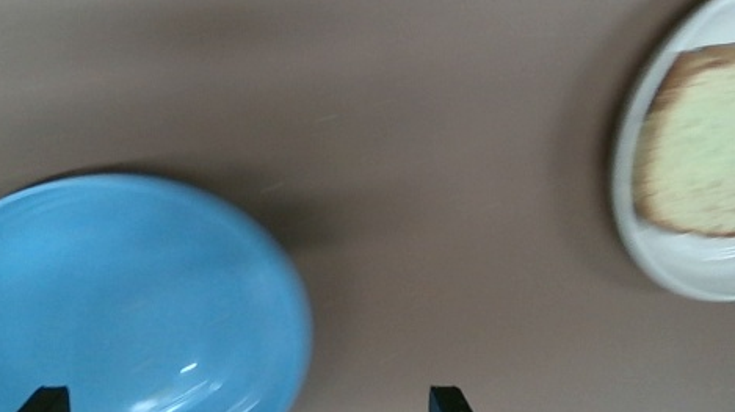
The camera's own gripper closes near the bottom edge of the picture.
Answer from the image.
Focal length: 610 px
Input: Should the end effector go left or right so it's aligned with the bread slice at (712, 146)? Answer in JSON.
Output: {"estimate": "right"}
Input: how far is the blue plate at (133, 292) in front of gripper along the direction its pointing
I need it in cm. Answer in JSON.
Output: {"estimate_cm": 15.8}
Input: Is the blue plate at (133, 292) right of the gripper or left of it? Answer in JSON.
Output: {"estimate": "left"}
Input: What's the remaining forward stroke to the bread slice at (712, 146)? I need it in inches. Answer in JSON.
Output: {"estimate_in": 7.3}
